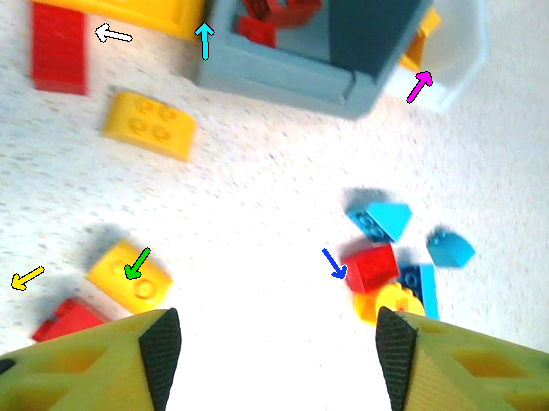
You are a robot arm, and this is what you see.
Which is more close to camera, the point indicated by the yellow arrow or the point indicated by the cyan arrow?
point indicated by the yellow arrow
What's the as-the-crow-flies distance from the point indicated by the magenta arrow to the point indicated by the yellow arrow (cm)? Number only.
43.5
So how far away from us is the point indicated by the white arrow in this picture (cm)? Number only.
24.5
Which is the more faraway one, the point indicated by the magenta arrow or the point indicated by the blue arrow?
point indicated by the magenta arrow
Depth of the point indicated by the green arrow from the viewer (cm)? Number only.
20.8
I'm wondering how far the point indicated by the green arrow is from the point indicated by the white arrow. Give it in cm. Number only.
18.2
